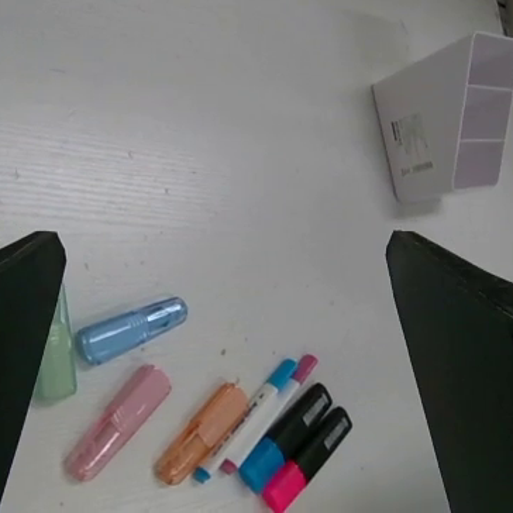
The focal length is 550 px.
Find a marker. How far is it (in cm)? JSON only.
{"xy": [289, 434], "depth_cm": 44.4}
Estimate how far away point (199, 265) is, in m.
0.445
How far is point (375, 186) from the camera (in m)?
0.596
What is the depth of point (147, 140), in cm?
44.2
